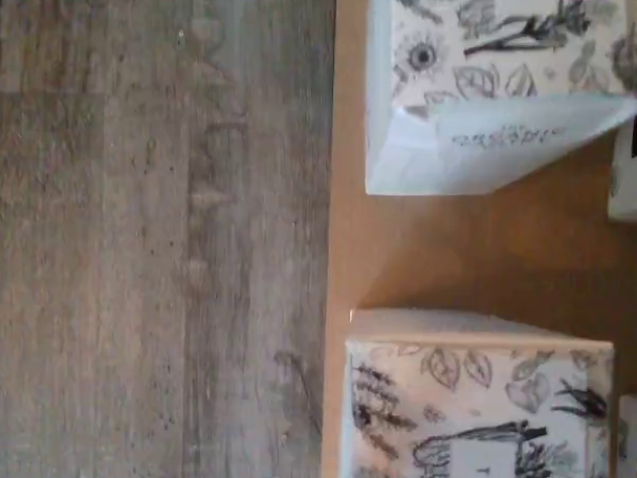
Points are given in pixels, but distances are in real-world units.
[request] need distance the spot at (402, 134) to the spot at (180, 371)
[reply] 27.7 cm
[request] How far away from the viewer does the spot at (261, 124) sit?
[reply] 41.1 cm
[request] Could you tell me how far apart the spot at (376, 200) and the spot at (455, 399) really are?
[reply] 20.0 cm
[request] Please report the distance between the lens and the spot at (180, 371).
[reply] 40.4 cm
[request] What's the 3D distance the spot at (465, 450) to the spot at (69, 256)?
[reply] 33.0 cm
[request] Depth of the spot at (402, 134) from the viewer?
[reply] 17.7 cm
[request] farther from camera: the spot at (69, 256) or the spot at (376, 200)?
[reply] the spot at (69, 256)
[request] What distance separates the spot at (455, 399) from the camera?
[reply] 14.4 cm
